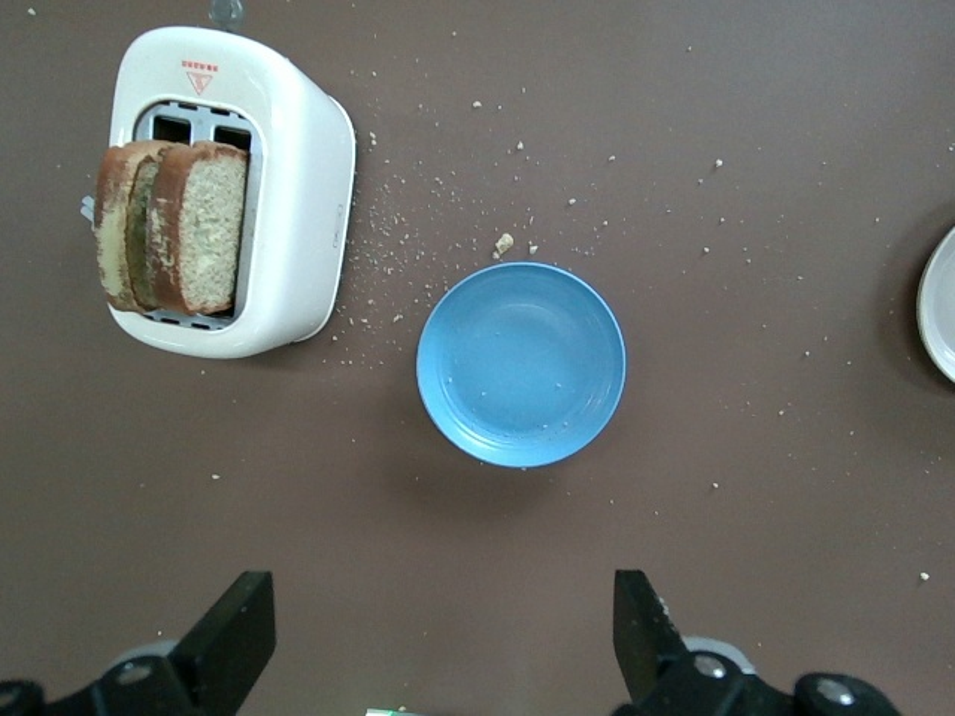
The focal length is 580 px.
For a two-finger grasp, how wide is the blue plate near x=523, y=357, in metres? A rough figure will do.
0.19

Any idea how far the blue plate near x=523, y=357 is from the toaster near x=190, y=82, in metres? A rough figure will do.
0.35

